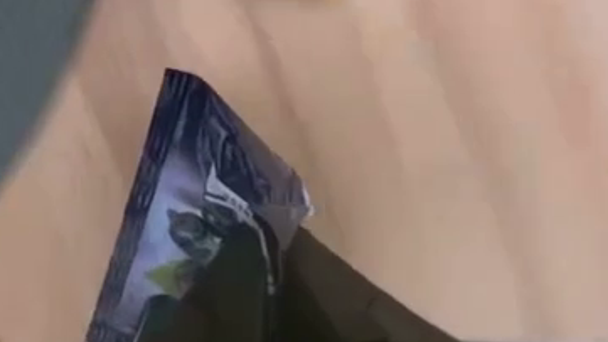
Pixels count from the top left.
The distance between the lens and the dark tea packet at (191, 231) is 4in.
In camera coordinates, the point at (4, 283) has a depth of 6in.
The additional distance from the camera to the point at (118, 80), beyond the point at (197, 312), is 3in.
